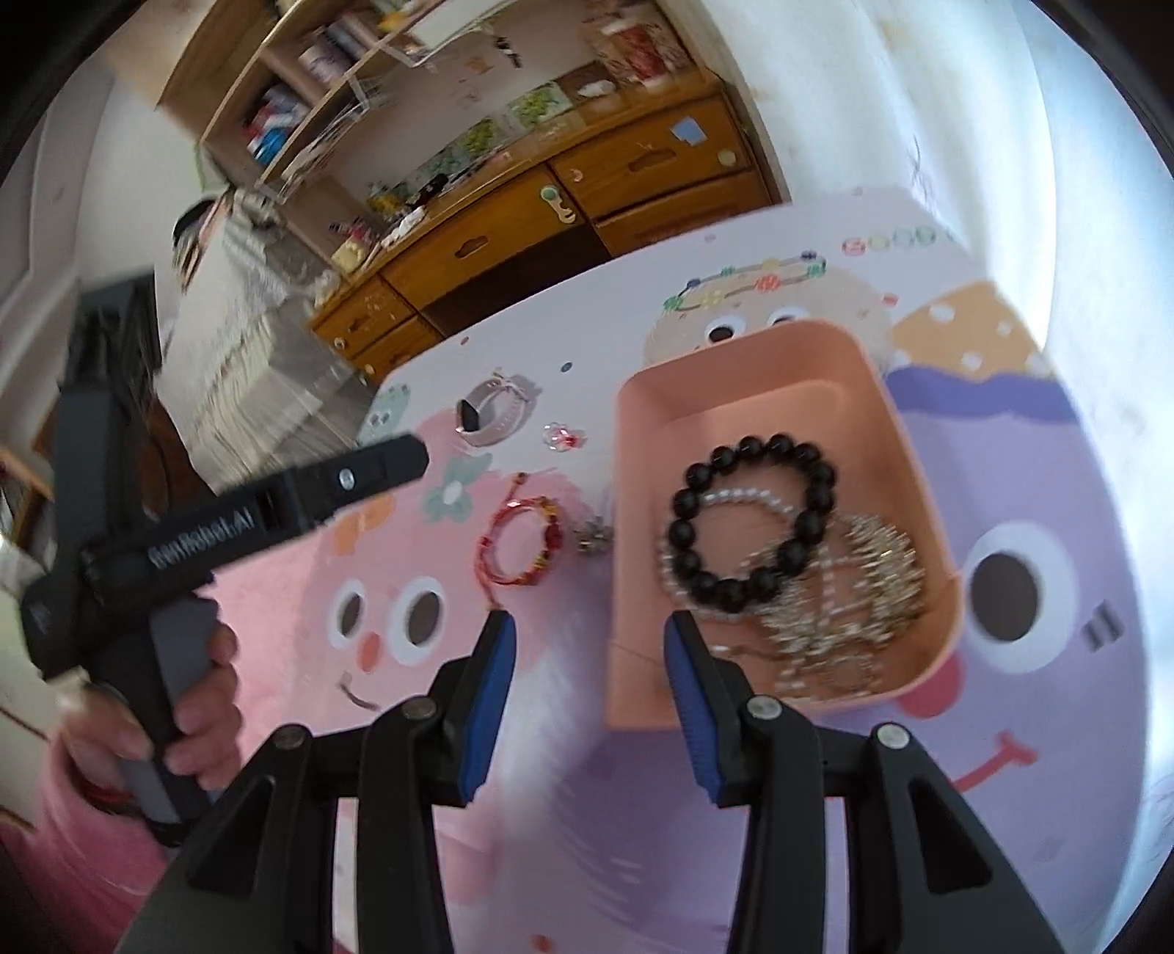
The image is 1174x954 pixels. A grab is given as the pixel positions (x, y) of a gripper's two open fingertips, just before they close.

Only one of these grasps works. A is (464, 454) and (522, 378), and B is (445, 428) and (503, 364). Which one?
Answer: A

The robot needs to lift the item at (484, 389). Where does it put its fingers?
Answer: [[461, 449], [525, 378]]

